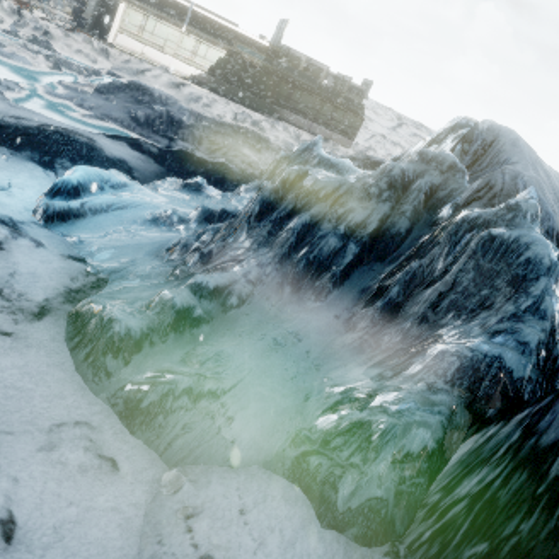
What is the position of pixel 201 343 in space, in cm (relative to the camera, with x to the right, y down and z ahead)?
(-96, 79, 704)

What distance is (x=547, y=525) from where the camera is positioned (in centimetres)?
439

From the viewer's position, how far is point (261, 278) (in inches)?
301

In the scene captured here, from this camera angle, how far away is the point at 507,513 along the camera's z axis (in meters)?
4.63

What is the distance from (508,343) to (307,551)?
2.83m

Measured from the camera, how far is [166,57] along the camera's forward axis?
118 feet

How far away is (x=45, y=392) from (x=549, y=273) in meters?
5.88

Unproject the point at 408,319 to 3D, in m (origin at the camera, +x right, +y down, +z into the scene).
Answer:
(1.58, 0.47, 6.62)

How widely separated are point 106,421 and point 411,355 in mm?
3562

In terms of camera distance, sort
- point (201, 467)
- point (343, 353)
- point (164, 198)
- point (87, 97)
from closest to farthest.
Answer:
1. point (201, 467)
2. point (343, 353)
3. point (164, 198)
4. point (87, 97)

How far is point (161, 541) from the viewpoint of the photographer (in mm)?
5267

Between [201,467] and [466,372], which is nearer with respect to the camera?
[466,372]

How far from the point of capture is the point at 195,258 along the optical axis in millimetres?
8656

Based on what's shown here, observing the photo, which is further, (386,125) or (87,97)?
(386,125)

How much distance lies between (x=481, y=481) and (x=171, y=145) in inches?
716

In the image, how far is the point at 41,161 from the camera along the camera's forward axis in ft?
42.7

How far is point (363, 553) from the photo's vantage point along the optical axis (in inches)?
211

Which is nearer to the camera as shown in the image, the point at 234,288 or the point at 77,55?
the point at 234,288

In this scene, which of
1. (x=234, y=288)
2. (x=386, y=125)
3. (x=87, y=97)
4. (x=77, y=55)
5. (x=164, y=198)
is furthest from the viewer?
(x=386, y=125)

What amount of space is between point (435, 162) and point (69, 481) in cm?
671

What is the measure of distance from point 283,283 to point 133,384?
2.33m

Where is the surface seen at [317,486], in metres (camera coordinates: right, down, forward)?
(0.40, 2.06, 5.65)

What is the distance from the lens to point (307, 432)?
5950 millimetres
